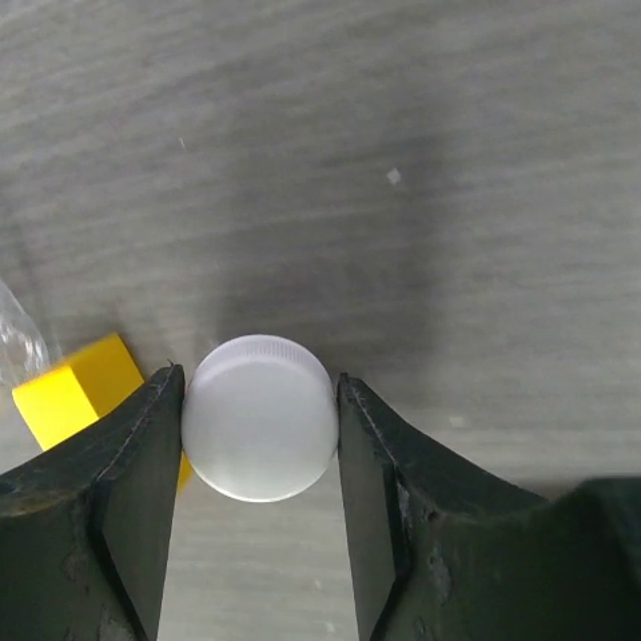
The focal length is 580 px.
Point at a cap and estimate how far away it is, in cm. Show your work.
Pixel: (258, 414)
Edge pixels: (259, 335), (259, 501)
Span in the image = 501 - 335 = 166 px
True span ≈ 3.9 cm
Distance = focal length * true span / span in the image = 580 * 3.9 / 166 = 13.6 cm
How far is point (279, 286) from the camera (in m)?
0.15
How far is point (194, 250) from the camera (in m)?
0.15
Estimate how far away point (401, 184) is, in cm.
13.3
